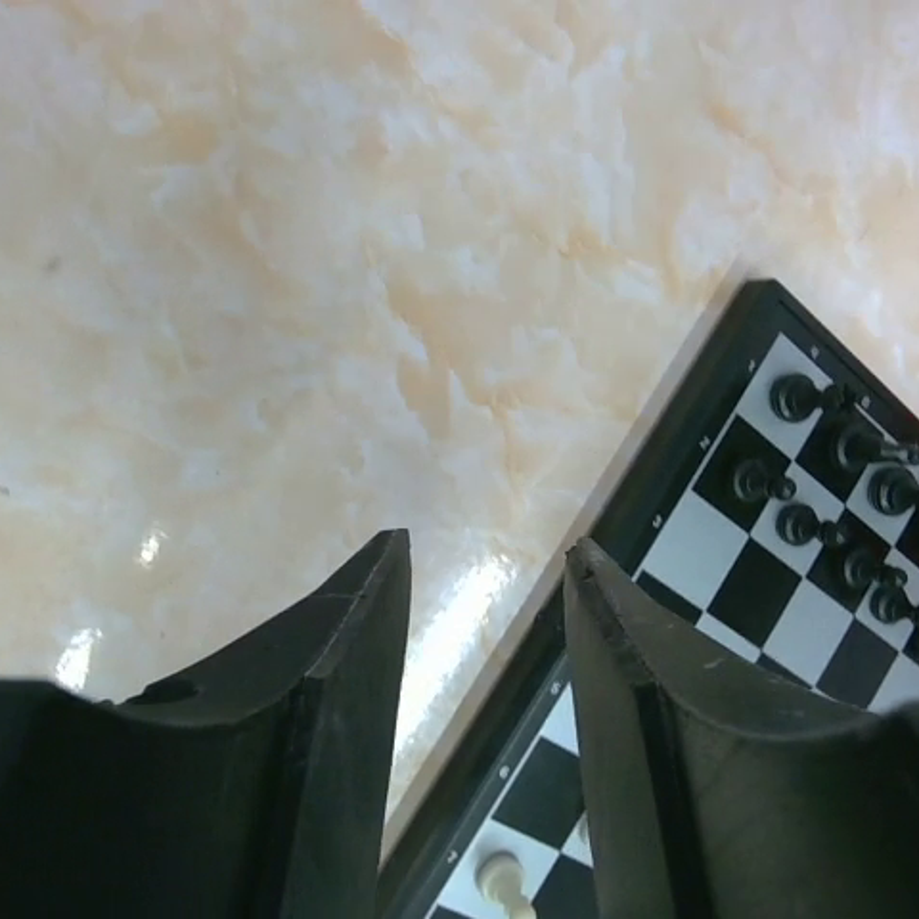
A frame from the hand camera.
Forward distance along the approach axis, fingertips to the board @ x=705, y=550? -> 6.3cm
how much distance between gripper fingers and the black pawn @ x=757, y=483 -> 14.3cm
The board @ x=705, y=550 — left of the gripper or not? Yes or no? -> no
please estimate depth for the white pawn @ x=500, y=875 -> 24.5cm
How far left/right must the TCP travel to sit in line with the white pawn @ x=500, y=875? -> 0.7cm to the right
